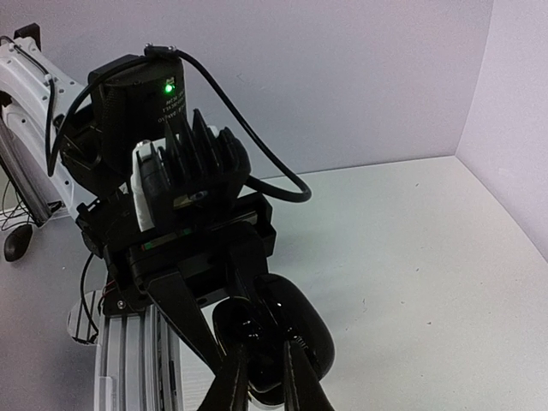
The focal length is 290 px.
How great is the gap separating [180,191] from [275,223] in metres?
0.449

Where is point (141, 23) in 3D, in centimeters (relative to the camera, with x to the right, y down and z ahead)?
(-20.0, -29.0, 37.6)

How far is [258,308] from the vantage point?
0.125 m

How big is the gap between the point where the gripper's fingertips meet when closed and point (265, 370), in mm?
14

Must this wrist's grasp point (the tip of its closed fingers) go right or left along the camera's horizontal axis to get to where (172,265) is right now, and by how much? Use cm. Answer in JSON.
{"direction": "left", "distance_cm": 4.8}

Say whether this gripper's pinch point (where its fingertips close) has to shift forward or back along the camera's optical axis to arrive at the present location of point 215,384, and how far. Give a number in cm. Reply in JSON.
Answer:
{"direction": "back", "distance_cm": 2.6}

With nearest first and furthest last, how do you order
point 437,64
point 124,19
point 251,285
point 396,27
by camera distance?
point 251,285, point 124,19, point 396,27, point 437,64

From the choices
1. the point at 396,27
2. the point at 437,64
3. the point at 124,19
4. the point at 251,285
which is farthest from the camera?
the point at 437,64

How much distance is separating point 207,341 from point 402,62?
593mm

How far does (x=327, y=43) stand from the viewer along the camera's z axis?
1.499ft

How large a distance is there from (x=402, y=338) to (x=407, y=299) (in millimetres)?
67

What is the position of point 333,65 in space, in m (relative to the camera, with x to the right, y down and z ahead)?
(0.119, -0.257, 0.488)

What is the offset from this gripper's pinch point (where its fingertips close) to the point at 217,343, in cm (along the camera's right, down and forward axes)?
(-2.3, 1.3, 3.4)

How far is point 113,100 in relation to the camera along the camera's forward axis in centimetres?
15.1

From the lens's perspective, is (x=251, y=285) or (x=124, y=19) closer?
(x=251, y=285)

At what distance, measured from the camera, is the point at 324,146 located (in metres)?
0.603

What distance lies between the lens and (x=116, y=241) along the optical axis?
14.8 cm

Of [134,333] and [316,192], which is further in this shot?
[316,192]

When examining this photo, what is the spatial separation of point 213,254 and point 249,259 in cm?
2.0

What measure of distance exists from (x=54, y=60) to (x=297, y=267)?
548 mm

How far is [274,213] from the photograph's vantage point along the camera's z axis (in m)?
0.552

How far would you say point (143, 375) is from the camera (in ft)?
1.055

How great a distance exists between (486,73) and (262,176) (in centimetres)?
59.4

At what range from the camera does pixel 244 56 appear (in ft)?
1.480

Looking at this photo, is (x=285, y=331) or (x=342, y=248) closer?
(x=285, y=331)

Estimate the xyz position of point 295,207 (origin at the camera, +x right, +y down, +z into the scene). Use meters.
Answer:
(0.053, 0.003, 0.559)

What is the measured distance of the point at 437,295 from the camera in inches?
15.73
